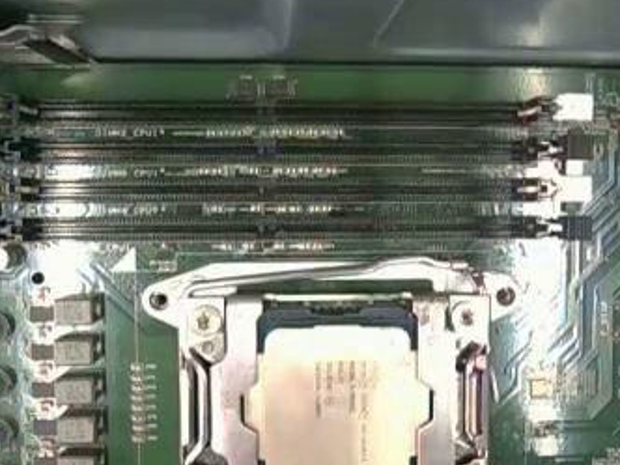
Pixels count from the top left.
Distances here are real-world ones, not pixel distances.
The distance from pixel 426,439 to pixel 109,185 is 109 mm.
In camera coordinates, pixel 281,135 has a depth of 200 mm.
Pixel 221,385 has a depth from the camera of 196 mm.
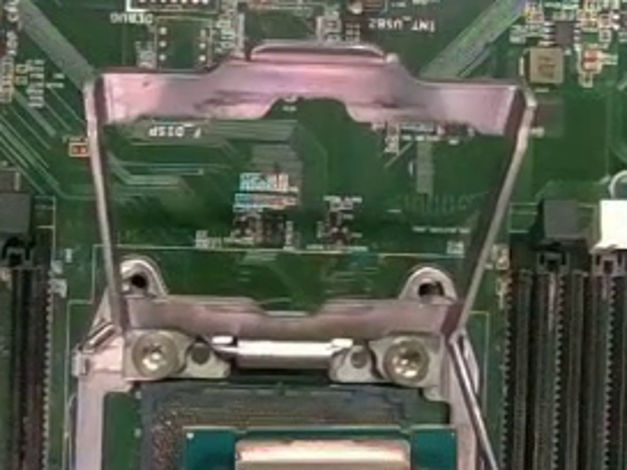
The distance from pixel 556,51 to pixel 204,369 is 91 mm.
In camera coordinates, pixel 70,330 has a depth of 172 mm.
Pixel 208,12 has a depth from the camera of 172 mm.
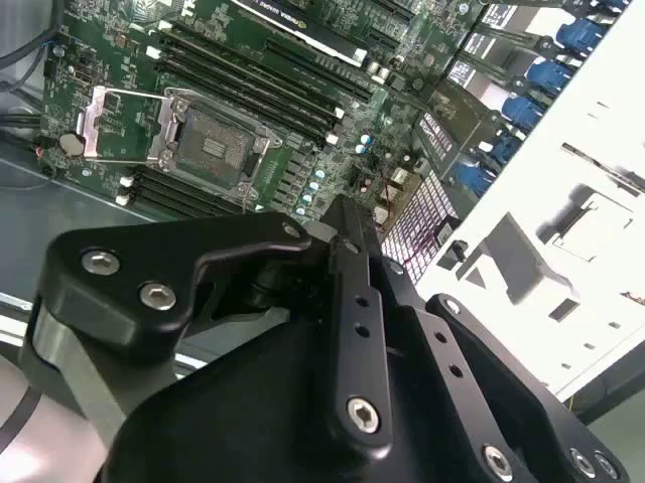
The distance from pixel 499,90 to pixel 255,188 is 223 mm.
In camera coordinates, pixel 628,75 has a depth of 314 mm.
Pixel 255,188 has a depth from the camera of 365 mm.
